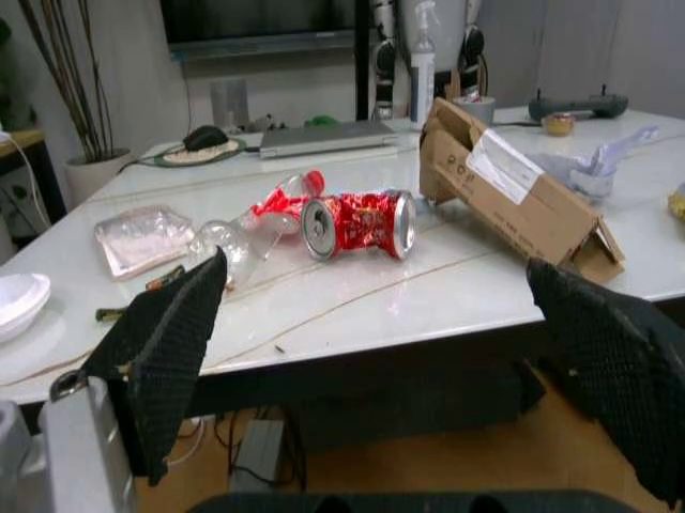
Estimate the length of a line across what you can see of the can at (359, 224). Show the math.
True span ≈ 12.9 cm
Edges: (302, 226), (414, 224)
Span in pixels = √((414 − 302)² + (226 − 224)²) = 112 px
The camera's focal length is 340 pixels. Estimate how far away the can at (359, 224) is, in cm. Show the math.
Depth = focal length × true span / span in pixels = 340 × 12.9 / 112 = 39.2 cm
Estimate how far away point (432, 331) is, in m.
0.297
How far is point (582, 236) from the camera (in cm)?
33.1
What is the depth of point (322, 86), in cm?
255.2
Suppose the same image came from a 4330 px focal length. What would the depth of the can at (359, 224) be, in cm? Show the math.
Depth = focal length × true span / span in pixels = 4330 × 12.9 / 112 = 498.7 cm
